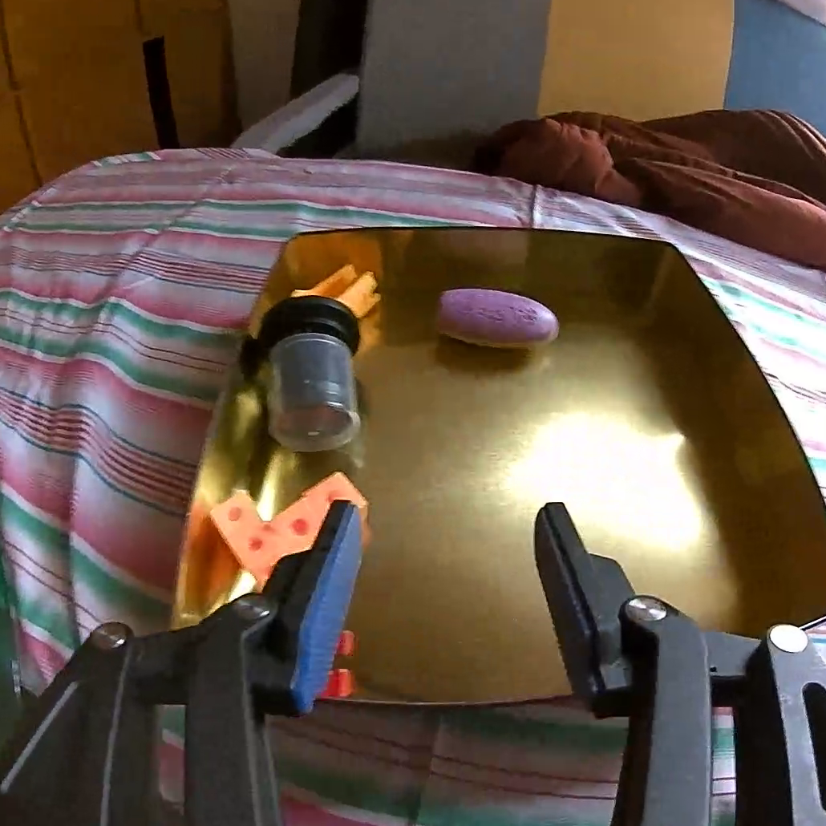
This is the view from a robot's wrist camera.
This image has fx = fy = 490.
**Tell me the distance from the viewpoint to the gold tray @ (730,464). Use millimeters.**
Approximately 253 millimeters.

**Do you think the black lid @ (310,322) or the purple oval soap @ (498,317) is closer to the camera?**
The closer one is the black lid.

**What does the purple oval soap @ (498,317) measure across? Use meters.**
About 0.037 meters across.

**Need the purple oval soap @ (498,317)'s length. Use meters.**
Around 0.077 meters long.

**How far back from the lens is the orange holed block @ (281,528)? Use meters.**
Around 0.190 meters.

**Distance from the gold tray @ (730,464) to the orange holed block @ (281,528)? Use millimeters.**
Best guess: 245 millimeters.

